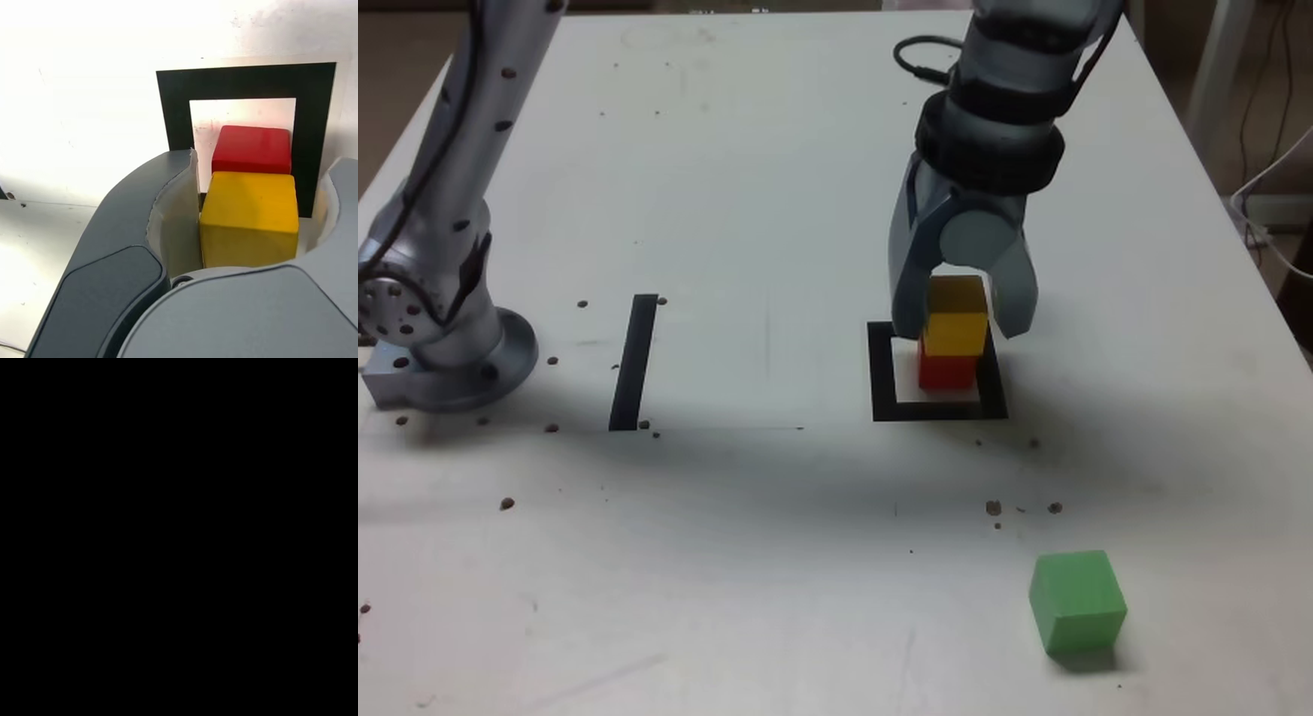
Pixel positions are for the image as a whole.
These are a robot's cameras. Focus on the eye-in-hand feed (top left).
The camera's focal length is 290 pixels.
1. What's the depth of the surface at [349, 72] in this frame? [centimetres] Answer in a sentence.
Measured from the camera, the surface at [349, 72] is 14.4 centimetres away.
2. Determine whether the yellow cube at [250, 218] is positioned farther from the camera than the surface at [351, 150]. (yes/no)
no
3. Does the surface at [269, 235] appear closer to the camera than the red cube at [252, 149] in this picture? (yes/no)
yes
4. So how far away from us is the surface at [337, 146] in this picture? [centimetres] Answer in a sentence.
In this image, the depth of the surface at [337, 146] is roughly 16.8 centimetres.
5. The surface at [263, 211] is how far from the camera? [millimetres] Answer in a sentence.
The camera sees the surface at [263, 211] at a depth of 121 millimetres.
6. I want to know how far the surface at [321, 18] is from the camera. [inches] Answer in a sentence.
The surface at [321, 18] appears at a camera distance of 5.3 inches.
